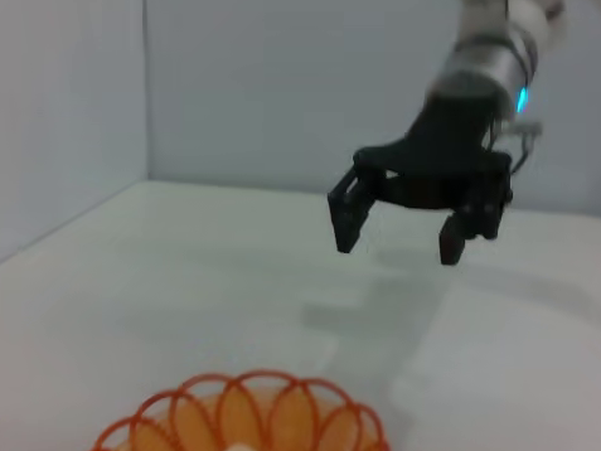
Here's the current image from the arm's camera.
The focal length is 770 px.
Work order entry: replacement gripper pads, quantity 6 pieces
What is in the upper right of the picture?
A robot arm with a gripper
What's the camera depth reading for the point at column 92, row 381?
Somewhere near 53.3 centimetres.
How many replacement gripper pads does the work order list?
The work order lists 6 pieces.
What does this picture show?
A robot arm with a dark two-fingered gripper reaches over a white surface, with an orange object with a looped rim at the bottom edge.
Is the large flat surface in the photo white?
Yes, the large flat surface is white.
